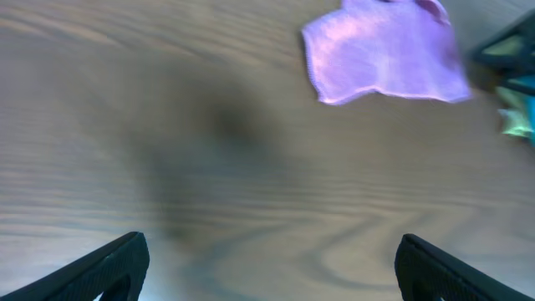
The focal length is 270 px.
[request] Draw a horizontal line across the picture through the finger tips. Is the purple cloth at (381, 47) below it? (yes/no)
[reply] no
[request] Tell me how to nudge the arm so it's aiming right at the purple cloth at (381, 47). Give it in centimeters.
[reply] right 15.8 centimeters; up 3.6 centimeters
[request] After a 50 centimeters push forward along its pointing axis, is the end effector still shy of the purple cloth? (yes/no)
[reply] no
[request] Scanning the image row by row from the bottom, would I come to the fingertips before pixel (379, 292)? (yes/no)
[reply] no
